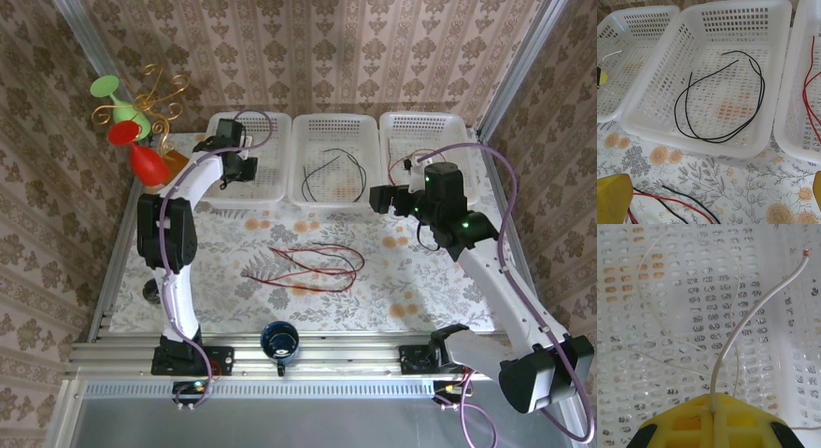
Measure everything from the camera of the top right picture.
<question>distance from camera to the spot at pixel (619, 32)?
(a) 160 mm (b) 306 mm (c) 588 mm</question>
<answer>(c)</answer>
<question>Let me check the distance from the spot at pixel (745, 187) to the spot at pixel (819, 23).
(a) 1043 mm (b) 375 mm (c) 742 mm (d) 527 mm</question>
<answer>(b)</answer>
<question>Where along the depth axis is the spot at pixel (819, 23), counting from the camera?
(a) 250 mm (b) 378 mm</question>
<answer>(b)</answer>
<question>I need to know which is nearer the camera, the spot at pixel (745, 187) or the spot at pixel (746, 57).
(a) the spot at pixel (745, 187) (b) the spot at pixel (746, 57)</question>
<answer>(a)</answer>
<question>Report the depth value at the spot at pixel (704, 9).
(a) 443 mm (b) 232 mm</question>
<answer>(a)</answer>
